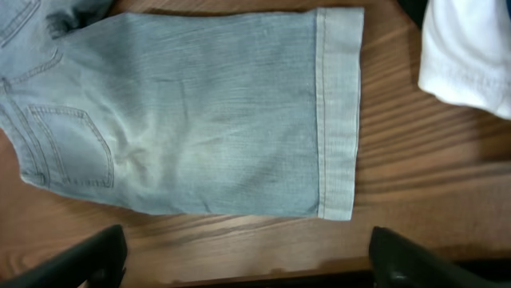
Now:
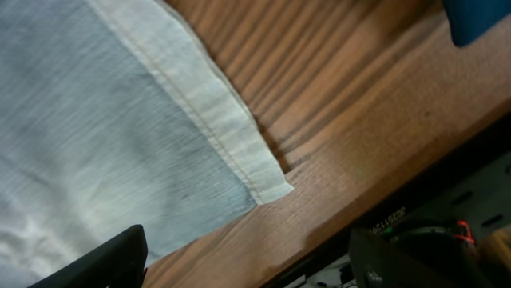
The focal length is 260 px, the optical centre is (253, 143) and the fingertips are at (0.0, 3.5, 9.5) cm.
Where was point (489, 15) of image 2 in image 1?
out of view
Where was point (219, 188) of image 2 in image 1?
[301, 189]
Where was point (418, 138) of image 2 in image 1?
[459, 236]
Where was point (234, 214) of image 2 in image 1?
[292, 213]
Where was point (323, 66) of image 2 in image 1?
[426, 153]
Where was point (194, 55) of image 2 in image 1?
[351, 101]
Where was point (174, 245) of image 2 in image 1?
[229, 210]
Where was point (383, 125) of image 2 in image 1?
[439, 213]
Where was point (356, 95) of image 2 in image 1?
[434, 183]
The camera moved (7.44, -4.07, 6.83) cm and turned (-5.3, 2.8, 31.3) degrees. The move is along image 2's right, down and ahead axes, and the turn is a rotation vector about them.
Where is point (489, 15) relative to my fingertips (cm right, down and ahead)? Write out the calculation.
Match in image 1: out of view, so can't triangulate
Depth by eye ≈ 13.5 cm
Right of the camera ≈ 12.4 cm
Down from the camera ≈ -6.7 cm
Offset = (right, down, depth) - fingertips = (12.4, -6.7, 13.5) - (0.0, 3.5, 9.5) = (12.4, -10.2, 4.0) cm
Between the fingers? no
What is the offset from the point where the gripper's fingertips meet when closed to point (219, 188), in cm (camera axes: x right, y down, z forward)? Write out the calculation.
Match in image 1: (301, 189)
Lens distortion: small
Without the rotation = (301, 189) rotated by (5.3, -2.8, -31.3) degrees = (299, 138)
Parallax in x = 299 - 219 = 80 px
Pixels from centre = 299 - 253 = 46 px
Depth = (focal length * move right - pixels from centre * move ahead) / parallax = (260 * 7.44 - 46 * 6.83) / 80 = (1934.4 - 314.18) / 80 = 1620.22 / 80 = 20.3 cm
Right of the camera = (x - centre x) * depth / focal length = (219 - 253) * 20.3 / 260 = -2.7 cm
Down from the camera = (y - centre y) * depth / focal length = (188 - 143) * 20.3 / 260 = 3.5 cm
Offset = (right, down, depth) - fingertips = (-2.7, 3.5, 20.3) - (0.0, 3.5, 9.5) = (-2.7, 0.0, 10.8) cm
Between the fingers? no
